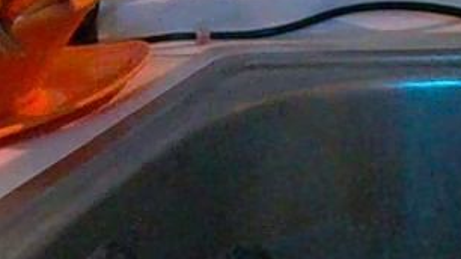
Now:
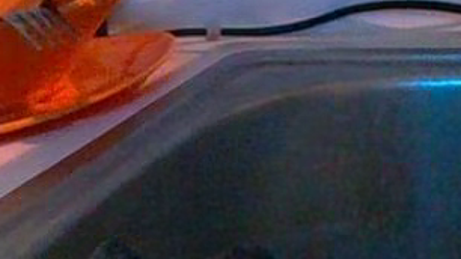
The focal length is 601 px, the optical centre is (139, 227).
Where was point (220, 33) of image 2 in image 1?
[210, 37]
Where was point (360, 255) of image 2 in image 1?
[353, 255]
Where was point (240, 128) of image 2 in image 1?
[231, 131]
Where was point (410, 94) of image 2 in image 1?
[399, 94]
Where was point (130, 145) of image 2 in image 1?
[122, 148]
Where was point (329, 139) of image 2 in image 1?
[320, 140]
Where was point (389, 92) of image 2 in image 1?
[378, 93]
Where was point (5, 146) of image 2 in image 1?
out of view
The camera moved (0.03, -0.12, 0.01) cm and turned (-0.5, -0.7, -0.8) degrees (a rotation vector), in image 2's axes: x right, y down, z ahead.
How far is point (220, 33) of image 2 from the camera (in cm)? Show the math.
In image 1: (210, 37)
Lens distortion: small
With the camera's turn undone = (210, 37) rotated by (0.5, 0.7, 0.8) degrees = (220, 32)
Shift in y = 32 − 33 = -1 px, too small to triangulate
Depth by eye ≈ 44.6 cm
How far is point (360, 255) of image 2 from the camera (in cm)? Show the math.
In image 1: (353, 255)
Lens distortion: small
With the camera's turn undone = (353, 255) rotated by (0.5, 0.7, 0.8) degrees = (361, 253)
Shift in y = 253 − 255 = -2 px, too small to triangulate
Depth by eye ≈ 35.9 cm
